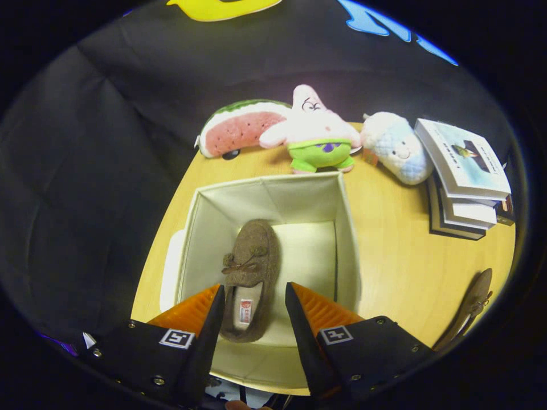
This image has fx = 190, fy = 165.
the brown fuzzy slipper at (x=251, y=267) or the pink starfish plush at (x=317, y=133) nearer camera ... The brown fuzzy slipper.
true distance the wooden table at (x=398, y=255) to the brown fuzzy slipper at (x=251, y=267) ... 26 centimetres.
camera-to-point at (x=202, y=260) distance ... 22 centimetres.
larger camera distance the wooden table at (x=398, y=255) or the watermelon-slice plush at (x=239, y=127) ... The watermelon-slice plush.
